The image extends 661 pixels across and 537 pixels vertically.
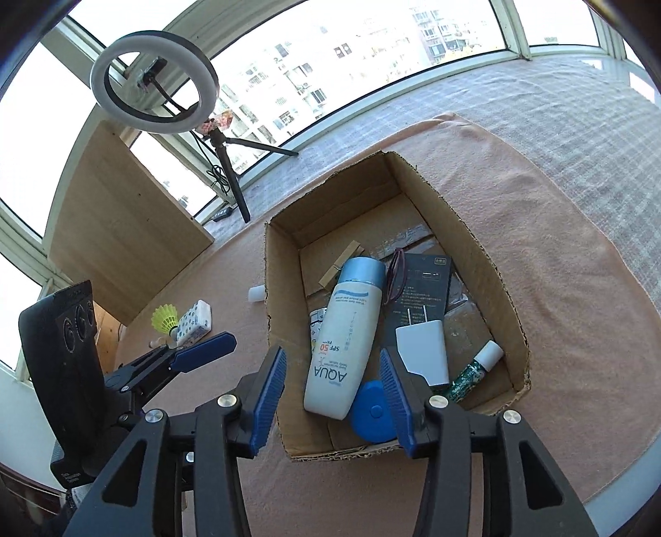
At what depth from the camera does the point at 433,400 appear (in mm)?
75

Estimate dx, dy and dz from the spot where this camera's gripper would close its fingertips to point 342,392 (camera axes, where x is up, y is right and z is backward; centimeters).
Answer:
(-4.0, 0.7, -4.5)

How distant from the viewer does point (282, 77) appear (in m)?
0.416

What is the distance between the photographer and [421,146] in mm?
316

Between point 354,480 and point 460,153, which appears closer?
point 354,480

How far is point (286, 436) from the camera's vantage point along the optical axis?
15.6 centimetres

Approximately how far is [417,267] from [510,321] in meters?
0.110

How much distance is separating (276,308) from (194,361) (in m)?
0.089

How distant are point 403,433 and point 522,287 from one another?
0.579ft

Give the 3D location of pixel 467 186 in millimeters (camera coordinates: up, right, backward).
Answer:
(113, 154, -245)

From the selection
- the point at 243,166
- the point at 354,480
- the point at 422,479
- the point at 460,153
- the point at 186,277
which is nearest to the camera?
the point at 422,479

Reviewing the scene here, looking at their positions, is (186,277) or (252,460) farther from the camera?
(186,277)

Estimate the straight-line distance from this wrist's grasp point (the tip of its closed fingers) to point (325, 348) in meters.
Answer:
0.071

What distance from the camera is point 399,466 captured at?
6.28 inches

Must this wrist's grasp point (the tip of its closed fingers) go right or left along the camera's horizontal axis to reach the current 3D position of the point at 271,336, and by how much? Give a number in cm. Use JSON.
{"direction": "left", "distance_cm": 5.1}

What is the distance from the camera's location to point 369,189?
0.916 ft

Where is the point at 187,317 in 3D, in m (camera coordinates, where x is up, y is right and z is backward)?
(-0.050, -0.238, -0.372)

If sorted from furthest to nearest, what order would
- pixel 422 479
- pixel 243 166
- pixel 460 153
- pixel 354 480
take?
pixel 243 166 → pixel 460 153 → pixel 354 480 → pixel 422 479

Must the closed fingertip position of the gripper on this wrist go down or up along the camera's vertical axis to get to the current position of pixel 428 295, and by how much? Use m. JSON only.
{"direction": "up", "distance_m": 0.029}

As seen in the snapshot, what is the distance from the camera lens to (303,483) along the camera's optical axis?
18.6 cm

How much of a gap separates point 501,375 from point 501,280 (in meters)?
0.075

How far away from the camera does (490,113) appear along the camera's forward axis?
28.5cm

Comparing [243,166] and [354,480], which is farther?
[243,166]

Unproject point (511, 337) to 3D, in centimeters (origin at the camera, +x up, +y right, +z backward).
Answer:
(-3.1, 11.1, -12.8)

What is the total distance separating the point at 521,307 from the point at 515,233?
7.5 cm

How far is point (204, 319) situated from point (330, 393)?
27.0 cm

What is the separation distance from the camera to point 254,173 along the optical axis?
1.821ft
